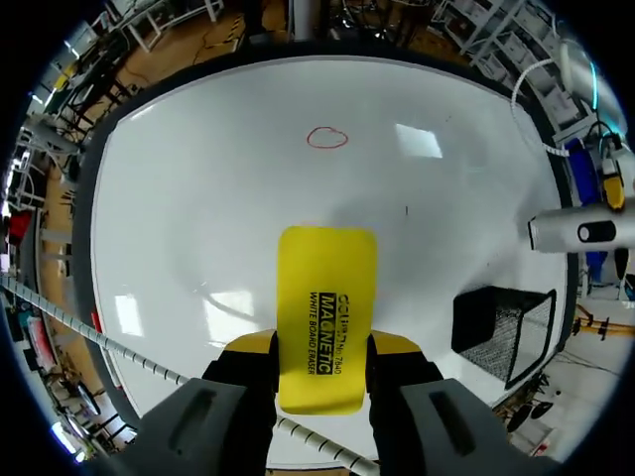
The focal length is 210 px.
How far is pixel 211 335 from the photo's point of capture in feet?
0.578

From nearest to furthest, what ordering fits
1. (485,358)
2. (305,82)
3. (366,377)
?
1. (366,377)
2. (485,358)
3. (305,82)

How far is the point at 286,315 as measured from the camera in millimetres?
91

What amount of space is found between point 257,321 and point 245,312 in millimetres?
14

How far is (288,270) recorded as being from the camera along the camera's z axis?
3.66 inches

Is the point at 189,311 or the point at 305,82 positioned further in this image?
the point at 305,82

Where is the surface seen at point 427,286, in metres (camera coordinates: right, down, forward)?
(0.105, 0.043, 0.189)

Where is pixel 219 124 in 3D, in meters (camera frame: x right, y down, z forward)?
(-0.121, -0.139, 0.195)

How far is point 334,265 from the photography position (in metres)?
0.093

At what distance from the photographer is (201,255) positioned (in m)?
0.182

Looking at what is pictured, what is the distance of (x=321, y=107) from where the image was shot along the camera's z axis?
19.9 centimetres

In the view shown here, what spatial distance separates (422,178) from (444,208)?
4.0 centimetres

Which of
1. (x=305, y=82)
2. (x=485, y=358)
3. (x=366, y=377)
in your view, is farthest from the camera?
(x=305, y=82)

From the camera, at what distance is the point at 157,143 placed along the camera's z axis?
0.191m

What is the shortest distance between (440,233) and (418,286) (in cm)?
5.9

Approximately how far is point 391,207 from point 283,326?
15.2cm

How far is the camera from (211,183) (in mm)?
189

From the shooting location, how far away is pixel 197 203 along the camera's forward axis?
0.612 feet

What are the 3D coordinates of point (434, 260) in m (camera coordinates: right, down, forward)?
(0.113, 0.018, 0.191)

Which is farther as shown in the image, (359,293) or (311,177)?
(311,177)

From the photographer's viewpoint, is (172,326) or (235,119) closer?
(172,326)

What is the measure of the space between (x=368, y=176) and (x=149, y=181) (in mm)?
262

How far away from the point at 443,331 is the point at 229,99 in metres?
0.371
